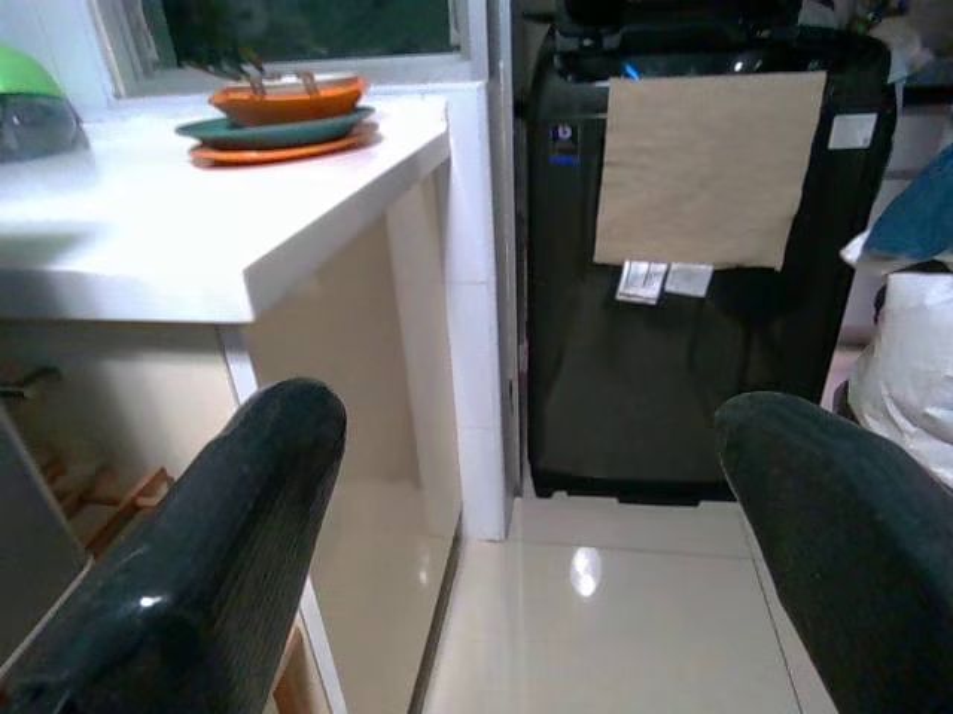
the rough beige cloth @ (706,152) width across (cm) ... 29
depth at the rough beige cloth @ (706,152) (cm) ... 89
